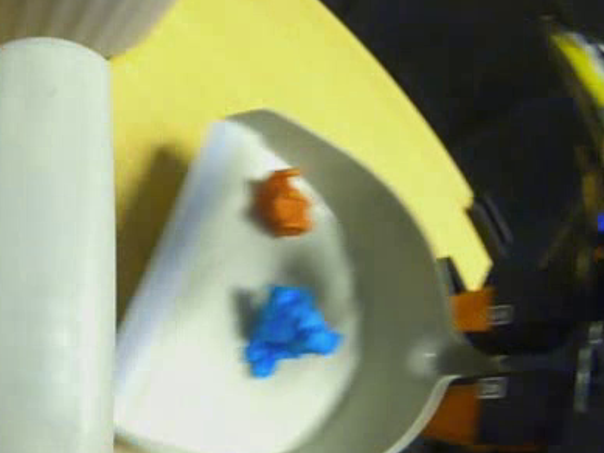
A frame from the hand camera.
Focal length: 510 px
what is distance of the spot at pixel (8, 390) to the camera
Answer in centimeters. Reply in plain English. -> 7.8 centimeters or so.
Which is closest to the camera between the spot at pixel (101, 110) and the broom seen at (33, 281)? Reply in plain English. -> The closer one is the broom seen at (33, 281).
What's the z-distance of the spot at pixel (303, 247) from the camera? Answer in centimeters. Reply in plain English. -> The camera is 30.2 centimeters from the spot at pixel (303, 247).
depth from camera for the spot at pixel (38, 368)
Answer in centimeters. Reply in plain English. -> Approximately 8.3 centimeters.
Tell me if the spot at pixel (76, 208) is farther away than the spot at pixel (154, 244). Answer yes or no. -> No
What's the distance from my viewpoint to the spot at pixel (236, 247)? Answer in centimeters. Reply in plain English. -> Around 26.7 centimeters.
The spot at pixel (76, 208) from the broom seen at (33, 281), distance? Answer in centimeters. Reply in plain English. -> ~2.1 centimeters
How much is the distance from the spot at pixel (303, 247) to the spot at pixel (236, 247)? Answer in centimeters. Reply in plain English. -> It's about 5.1 centimeters.
